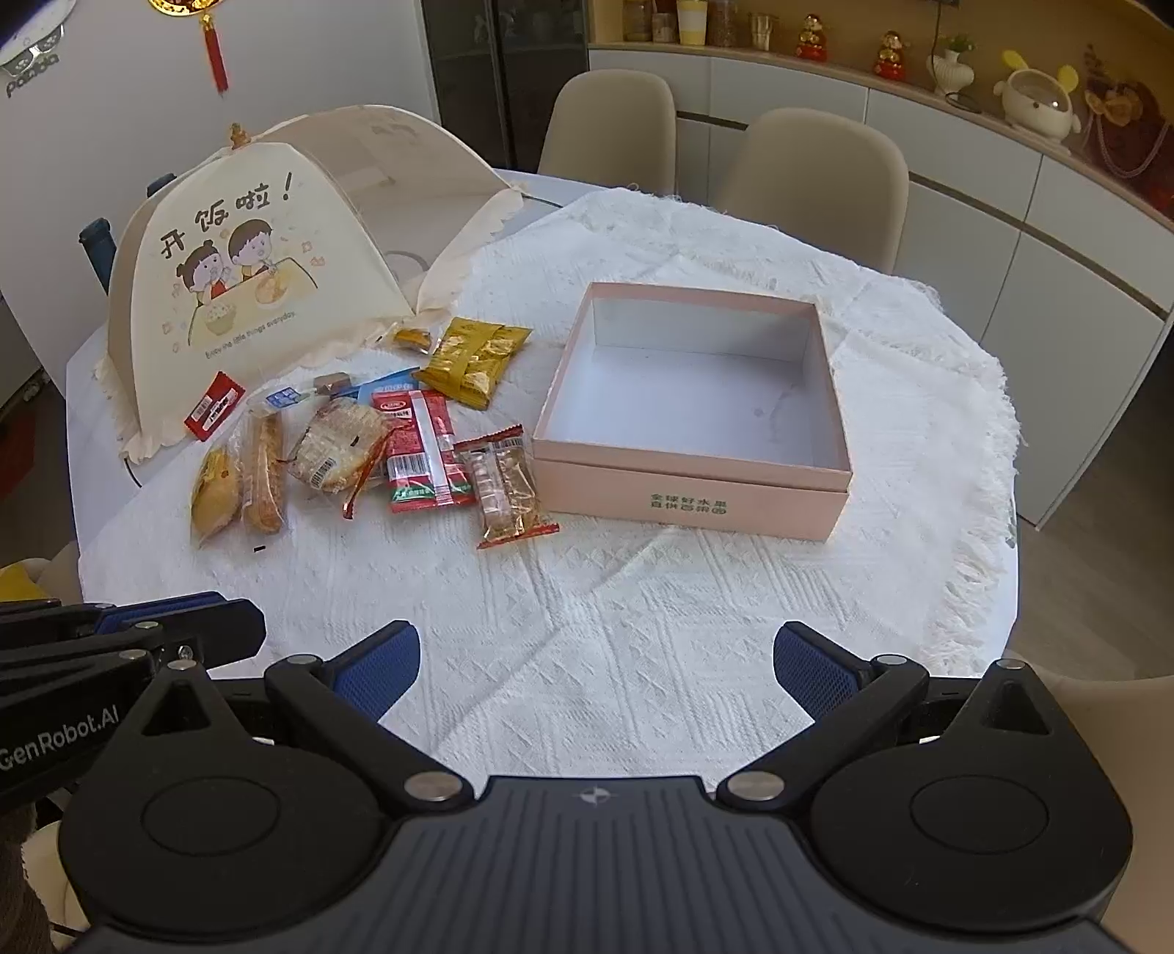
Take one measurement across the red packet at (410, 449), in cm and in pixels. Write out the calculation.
True span: about 5.3 cm
Endpoints: (386, 454), (453, 443)
Span in the image = sqrt((453 - 386)^2 + (454 - 443)^2) = 68 px
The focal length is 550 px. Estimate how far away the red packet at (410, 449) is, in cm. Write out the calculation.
Distance from the camera = focal length * true span / span in the image = 550 * 5.3 / 68 = 42.9 cm
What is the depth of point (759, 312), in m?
0.450
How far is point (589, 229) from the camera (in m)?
0.665
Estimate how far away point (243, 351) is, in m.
0.502
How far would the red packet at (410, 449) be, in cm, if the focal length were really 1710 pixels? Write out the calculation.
Distance from the camera = focal length * true span / span in the image = 1710 * 5.3 / 68 = 133.3 cm
